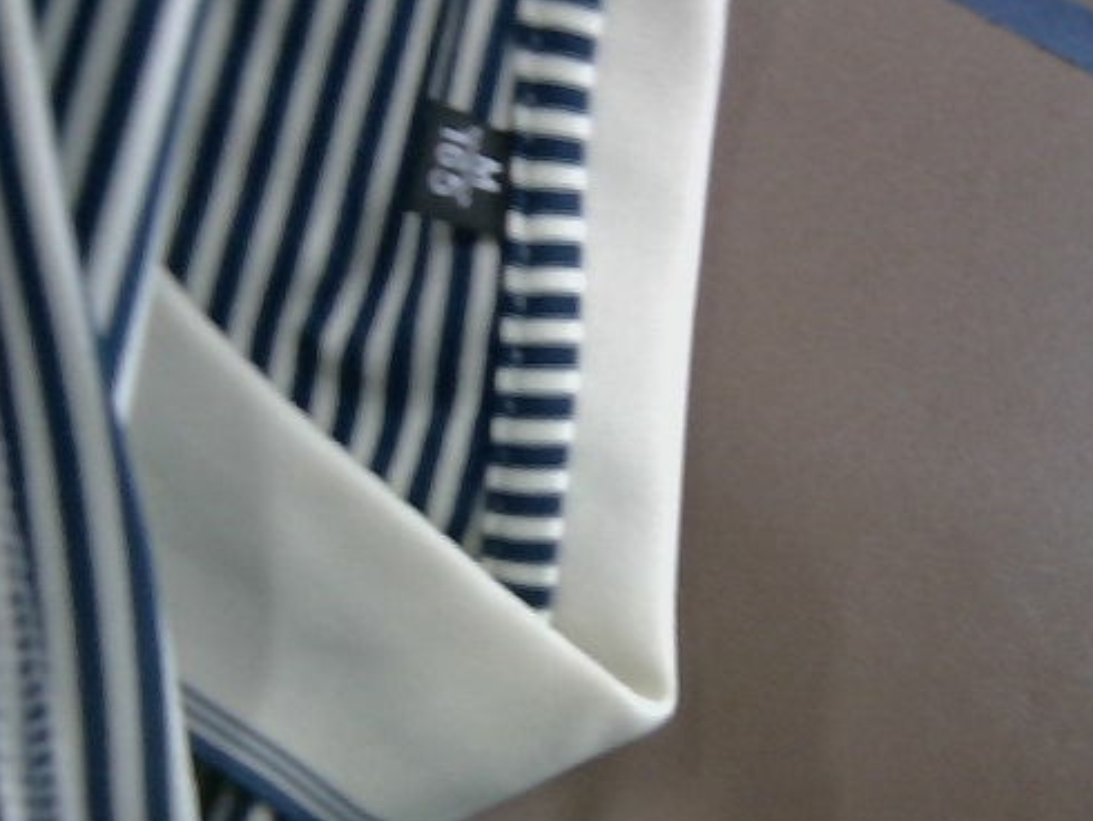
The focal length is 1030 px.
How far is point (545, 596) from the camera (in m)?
0.141
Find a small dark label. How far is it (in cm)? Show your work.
Location: (460, 170)
Opposite edges: (453, 223), (470, 117)
Span in pixels = √((470 - 453)² + (223 - 117)²) = 107 px
Actual span ≈ 1.3 cm
Distance from the camera = focal length · actual span / span in pixels = 1030 · 1.3 / 107 = 12.5 cm
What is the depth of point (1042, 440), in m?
0.181
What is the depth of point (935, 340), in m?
0.171
